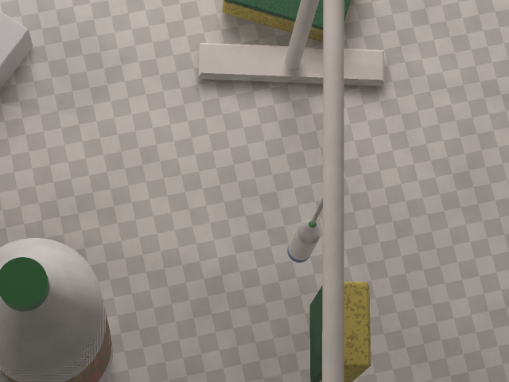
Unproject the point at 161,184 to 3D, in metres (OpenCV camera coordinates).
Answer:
(-0.079, -0.006, 1.140)

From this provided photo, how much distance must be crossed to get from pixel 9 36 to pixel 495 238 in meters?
0.44

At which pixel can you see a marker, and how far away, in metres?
[304,241], 0.989 metres

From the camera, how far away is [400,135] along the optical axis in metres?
1.17

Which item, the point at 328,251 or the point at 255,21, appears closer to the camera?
the point at 328,251

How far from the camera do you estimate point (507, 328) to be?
1130mm

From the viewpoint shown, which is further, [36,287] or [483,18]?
[483,18]

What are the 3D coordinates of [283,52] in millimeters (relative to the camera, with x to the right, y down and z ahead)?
(25, -119, 1165)

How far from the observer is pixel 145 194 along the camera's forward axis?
3.730 feet

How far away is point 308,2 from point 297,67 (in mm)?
146

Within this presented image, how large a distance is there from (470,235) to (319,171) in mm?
139

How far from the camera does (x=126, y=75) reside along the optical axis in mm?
1162

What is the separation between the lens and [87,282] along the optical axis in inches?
34.12

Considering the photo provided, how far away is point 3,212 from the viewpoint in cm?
112.5

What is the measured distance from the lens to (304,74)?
1.16 metres

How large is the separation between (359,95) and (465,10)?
0.13m

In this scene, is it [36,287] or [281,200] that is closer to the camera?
[36,287]

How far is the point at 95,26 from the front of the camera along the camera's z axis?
117.1 cm
